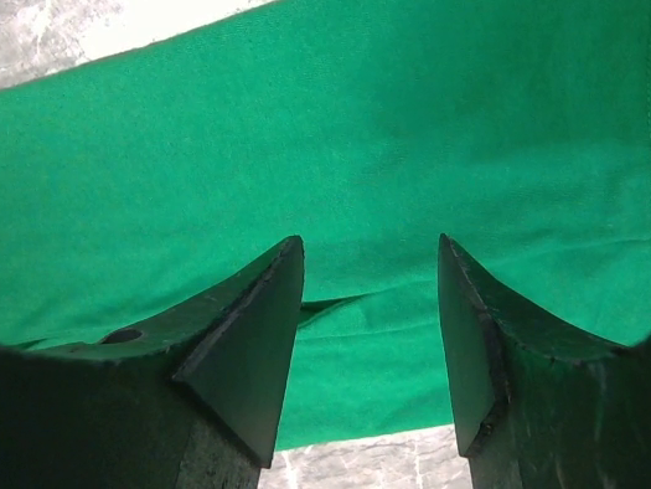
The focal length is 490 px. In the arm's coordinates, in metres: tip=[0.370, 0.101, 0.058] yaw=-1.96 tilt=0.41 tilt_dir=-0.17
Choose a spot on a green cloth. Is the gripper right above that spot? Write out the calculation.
Green cloth: pixel (504, 88)
Spot straight below the gripper: (384, 184)
Gap right in the picture ≈ 0.041 m
Gap up in the picture ≈ 0.039 m
Picture right, in the arm's axes = (cos(yaw), sin(yaw)) = (cos(-1.96), sin(-1.96)) = (-0.379, -0.925)
Picture up, in the arm's axes = (-sin(yaw), cos(yaw)) = (0.925, -0.379)
Move = gap right · picture right + gap up · picture up = 0.041 · (-0.379, -0.925) + 0.039 · (0.925, -0.379) = (0.021, -0.053) m
Target = tip + move = (0.370, 0.101) + (0.021, -0.053) = (0.391, 0.048) m
Length of the move = √(0.021² + (-0.053)²) = 0.057 m
Lined up (within 0.02 m)? 0.057 ≥ 0.02, so no
